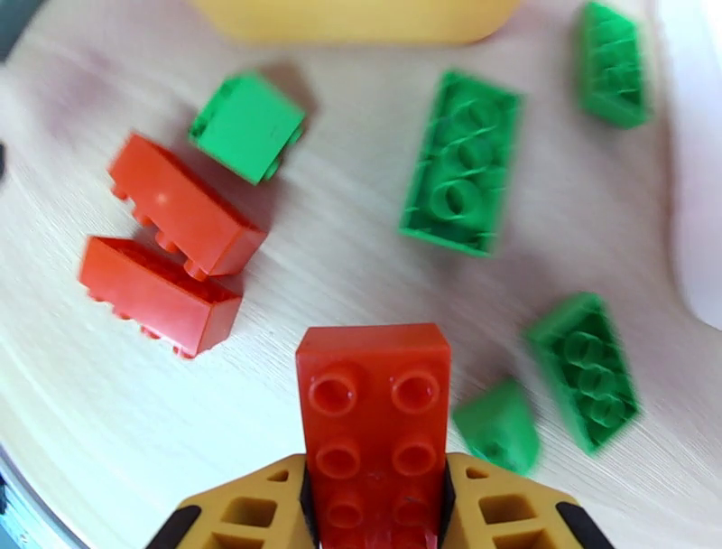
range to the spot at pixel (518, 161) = 14.3 cm.
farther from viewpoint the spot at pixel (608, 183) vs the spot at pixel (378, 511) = The spot at pixel (608, 183).
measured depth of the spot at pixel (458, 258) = 14.5 cm.
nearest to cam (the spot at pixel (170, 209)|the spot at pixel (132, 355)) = The spot at pixel (170, 209).
